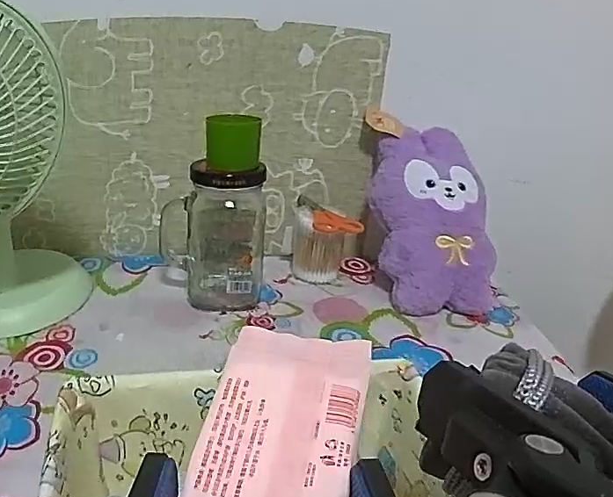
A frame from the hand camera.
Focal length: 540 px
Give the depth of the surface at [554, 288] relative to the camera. 771 millimeters
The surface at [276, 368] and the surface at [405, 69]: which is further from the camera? The surface at [405, 69]
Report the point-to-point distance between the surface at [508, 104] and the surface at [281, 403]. 625 millimeters
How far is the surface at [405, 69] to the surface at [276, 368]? 544 millimeters
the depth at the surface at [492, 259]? 576 millimeters
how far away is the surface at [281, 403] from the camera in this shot 129 millimeters
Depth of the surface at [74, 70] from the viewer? 536 millimeters
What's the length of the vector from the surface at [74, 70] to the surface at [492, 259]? 502 millimeters
